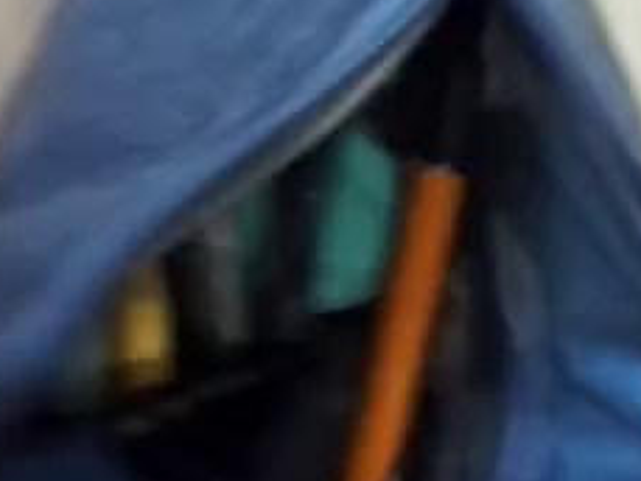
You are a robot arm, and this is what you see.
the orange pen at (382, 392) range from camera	8 in
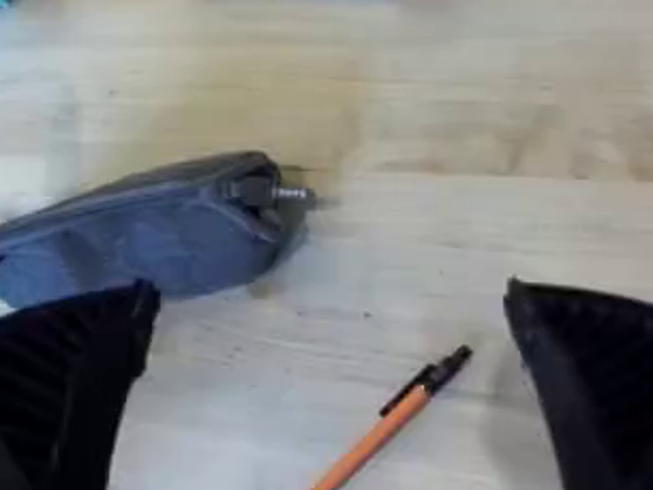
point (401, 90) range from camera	20 in
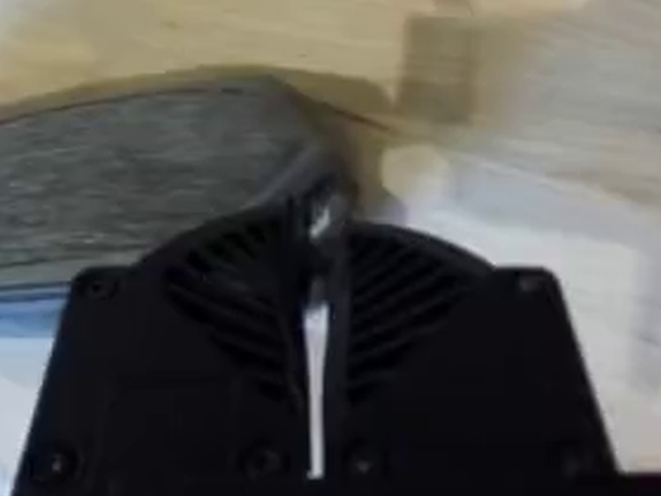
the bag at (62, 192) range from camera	10 in
